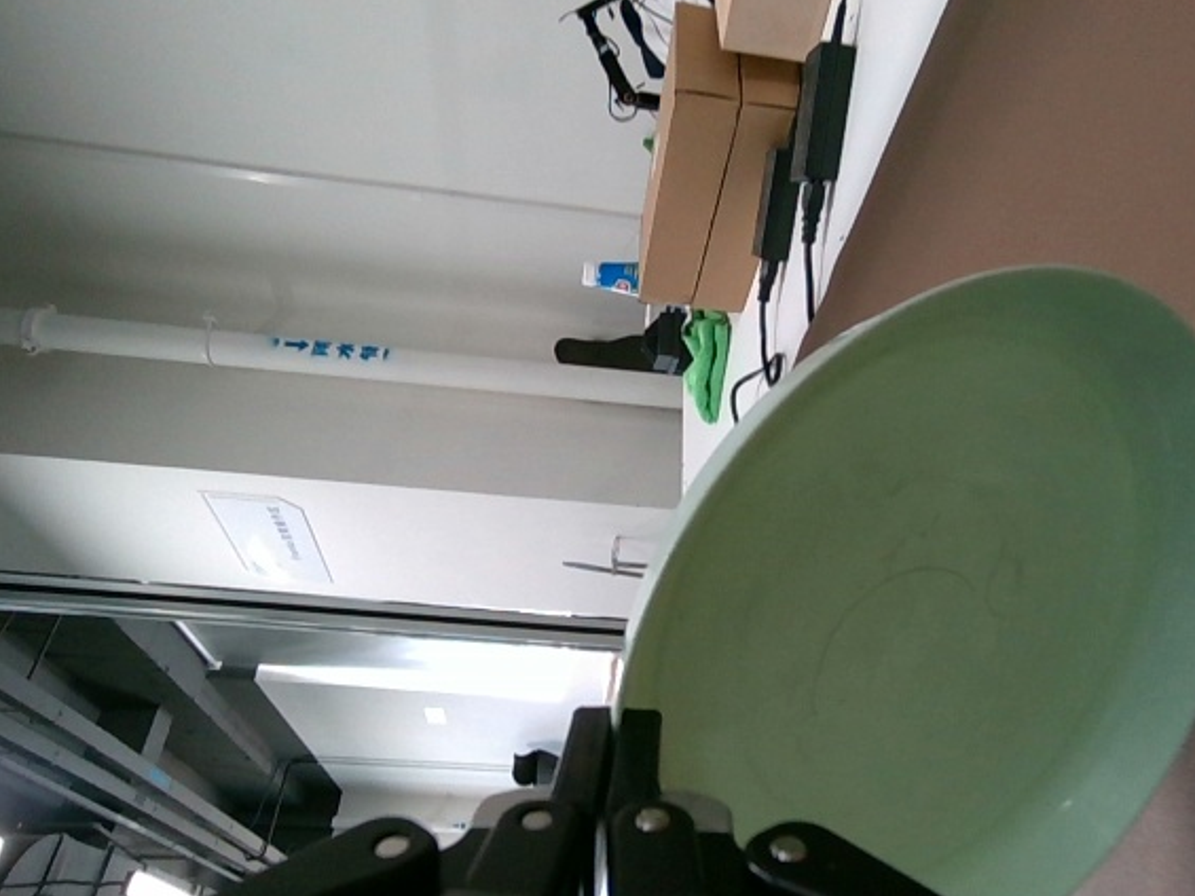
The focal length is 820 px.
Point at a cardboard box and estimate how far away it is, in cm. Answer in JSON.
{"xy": [728, 106], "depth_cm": 76.8}
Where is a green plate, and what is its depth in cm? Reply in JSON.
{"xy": [940, 592], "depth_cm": 18.0}
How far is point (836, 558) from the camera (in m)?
0.168
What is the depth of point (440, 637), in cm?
116.5
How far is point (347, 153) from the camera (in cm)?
236.2
